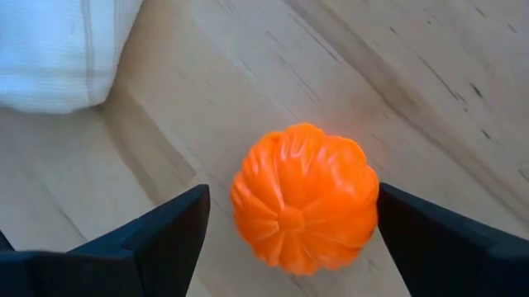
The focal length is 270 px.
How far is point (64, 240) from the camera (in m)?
0.160
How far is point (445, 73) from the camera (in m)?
0.097
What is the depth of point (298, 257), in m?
0.090
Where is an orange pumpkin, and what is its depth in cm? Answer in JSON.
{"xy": [303, 207], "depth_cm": 8.6}
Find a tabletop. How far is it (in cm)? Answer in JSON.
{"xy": [463, 98], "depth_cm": 9.7}
